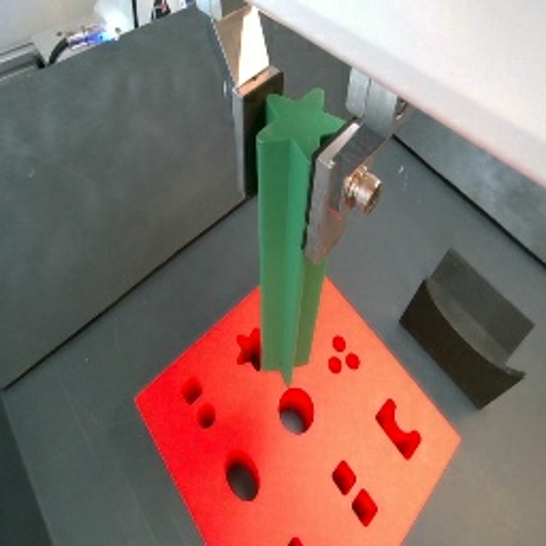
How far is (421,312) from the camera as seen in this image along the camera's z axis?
40.1 cm

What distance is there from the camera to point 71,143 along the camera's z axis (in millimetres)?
373

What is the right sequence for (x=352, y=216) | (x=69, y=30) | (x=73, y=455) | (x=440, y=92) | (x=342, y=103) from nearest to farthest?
(x=440, y=92), (x=73, y=455), (x=352, y=216), (x=342, y=103), (x=69, y=30)

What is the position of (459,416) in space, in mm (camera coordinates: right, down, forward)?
(226, 124, 387)

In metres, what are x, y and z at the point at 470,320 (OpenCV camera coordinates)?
(0.270, 0.045, 0.439)

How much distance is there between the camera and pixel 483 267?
1.599 ft

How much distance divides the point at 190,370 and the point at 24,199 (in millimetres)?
227

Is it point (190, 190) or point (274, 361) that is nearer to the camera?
point (274, 361)

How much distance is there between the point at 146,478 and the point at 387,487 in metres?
0.235

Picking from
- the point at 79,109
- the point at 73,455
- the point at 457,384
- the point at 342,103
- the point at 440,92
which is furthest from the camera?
the point at 342,103

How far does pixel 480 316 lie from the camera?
17.17 inches

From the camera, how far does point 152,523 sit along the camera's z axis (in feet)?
1.052

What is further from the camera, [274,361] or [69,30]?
[69,30]

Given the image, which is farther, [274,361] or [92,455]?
[92,455]

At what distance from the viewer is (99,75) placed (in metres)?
0.382

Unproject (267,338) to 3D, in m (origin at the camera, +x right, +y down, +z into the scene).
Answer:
(0.001, 0.030, 0.215)

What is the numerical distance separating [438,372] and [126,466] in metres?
0.367

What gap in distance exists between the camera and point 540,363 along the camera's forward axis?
1.392ft

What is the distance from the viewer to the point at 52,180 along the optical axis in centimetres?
36.7

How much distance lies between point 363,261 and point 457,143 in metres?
0.232

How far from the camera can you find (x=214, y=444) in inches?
12.18

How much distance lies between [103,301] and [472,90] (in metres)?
0.424

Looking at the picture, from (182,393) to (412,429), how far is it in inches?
9.02
